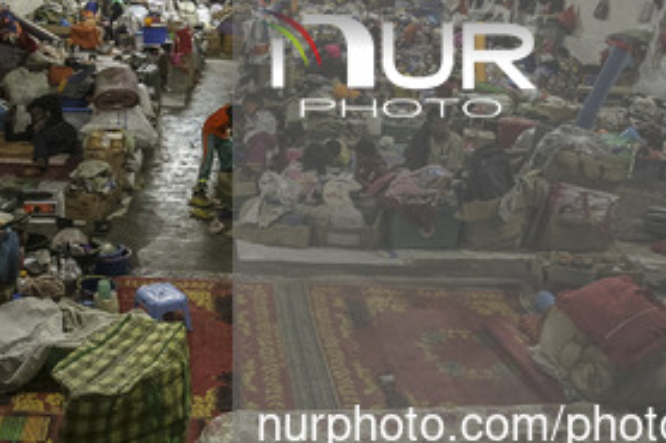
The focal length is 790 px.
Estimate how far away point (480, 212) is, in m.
6.402
